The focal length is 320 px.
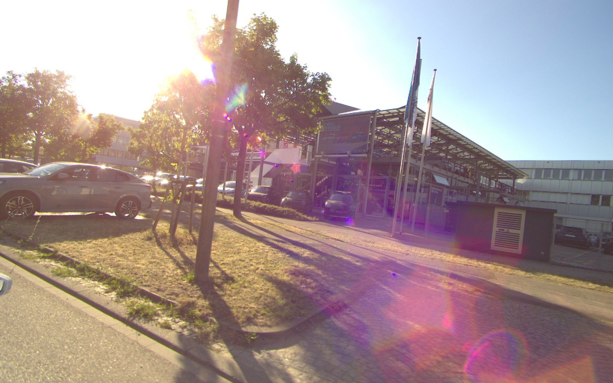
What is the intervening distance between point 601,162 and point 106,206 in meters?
62.7

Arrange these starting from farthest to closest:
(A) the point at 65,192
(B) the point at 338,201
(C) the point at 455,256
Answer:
(B) the point at 338,201 > (C) the point at 455,256 > (A) the point at 65,192

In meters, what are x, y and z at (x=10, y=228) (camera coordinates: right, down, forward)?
(-6.34, 0.57, 6.70)

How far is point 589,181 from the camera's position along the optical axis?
4794 centimetres

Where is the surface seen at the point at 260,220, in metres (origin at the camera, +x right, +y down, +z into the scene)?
(-2.23, 0.89, 14.69)

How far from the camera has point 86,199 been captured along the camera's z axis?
8.92 metres

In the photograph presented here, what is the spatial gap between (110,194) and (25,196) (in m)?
2.00

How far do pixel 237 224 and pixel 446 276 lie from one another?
25.2ft

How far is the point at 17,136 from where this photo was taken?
29253mm

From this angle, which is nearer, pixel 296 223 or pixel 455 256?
pixel 455 256

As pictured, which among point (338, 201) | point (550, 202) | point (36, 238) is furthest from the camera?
point (550, 202)

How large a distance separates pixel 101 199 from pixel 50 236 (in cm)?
320

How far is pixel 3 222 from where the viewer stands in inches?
302

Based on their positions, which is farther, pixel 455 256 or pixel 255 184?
pixel 255 184

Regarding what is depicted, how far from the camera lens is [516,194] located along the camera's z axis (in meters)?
44.7

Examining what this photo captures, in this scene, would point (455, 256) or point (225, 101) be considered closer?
point (225, 101)

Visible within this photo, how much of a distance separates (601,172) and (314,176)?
5264 cm

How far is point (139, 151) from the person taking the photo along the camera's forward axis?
22.4 m

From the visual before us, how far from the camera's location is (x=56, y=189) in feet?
27.2

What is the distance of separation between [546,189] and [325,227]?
53107mm

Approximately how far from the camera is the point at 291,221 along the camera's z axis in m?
15.3

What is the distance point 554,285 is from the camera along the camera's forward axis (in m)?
7.30

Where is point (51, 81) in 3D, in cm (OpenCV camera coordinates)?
(-1919, -859, 2362)
